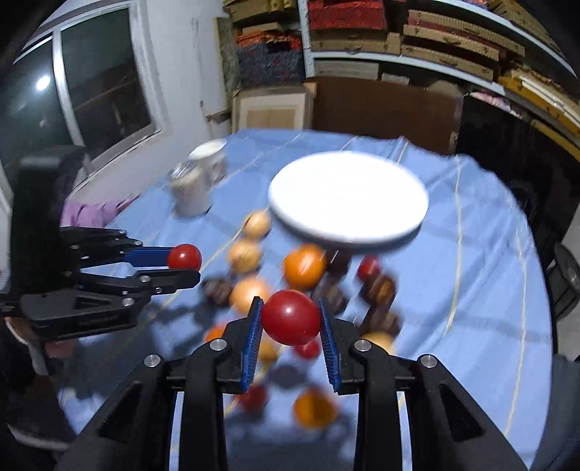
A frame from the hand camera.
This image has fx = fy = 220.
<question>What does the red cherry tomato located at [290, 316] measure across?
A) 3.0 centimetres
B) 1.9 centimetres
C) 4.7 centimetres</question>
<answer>A</answer>
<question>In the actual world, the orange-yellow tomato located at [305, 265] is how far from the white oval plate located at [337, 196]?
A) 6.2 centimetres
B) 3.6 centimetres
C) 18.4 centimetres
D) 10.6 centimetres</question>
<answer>C</answer>
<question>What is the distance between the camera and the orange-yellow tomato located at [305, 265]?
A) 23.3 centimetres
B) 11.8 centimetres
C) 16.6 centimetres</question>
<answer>A</answer>
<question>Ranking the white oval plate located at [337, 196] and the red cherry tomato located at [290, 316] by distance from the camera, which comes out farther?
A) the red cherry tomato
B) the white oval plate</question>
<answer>B</answer>
